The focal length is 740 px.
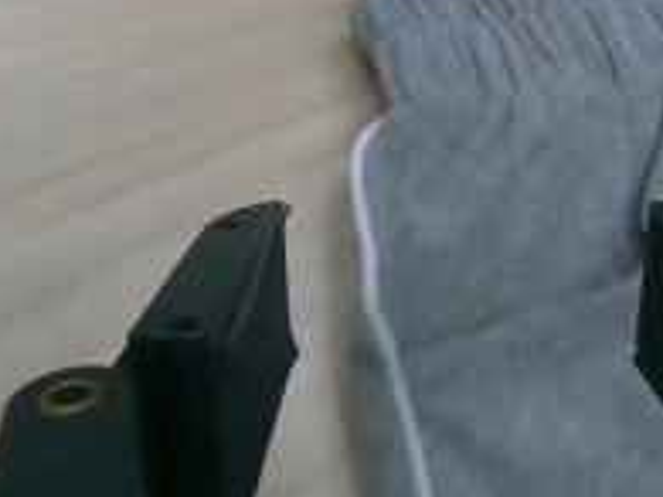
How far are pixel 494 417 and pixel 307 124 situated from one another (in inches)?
3.24

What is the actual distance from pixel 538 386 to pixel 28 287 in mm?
106

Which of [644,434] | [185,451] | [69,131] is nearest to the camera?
[185,451]

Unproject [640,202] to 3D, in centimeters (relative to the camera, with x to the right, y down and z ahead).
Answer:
(7.8, -1.1, 17.8)

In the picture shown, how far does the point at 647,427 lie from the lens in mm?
149

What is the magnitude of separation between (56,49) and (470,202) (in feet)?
0.347

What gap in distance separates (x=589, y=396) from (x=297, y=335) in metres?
0.063

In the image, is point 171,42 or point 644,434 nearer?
point 644,434

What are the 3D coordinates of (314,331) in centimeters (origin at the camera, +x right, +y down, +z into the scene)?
(-0.3, 1.7, 15.9)

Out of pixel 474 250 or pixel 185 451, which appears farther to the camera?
pixel 474 250

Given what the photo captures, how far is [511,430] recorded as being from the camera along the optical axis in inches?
5.91

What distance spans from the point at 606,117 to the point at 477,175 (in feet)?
0.140

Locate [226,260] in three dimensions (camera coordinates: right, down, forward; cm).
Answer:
(-1.2, 0.1, 8.8)

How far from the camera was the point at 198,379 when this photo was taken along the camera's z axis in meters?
0.073

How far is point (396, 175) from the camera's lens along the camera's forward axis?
0.173 metres

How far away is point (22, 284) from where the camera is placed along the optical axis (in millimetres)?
155

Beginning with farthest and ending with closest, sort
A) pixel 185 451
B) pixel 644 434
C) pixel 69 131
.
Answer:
1. pixel 69 131
2. pixel 644 434
3. pixel 185 451

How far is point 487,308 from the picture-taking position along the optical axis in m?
0.161

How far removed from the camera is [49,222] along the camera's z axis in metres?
0.162

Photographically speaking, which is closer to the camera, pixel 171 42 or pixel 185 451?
pixel 185 451

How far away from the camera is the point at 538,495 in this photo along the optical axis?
0.472 ft

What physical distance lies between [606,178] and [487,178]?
3.2 cm

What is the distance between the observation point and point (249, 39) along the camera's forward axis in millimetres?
192
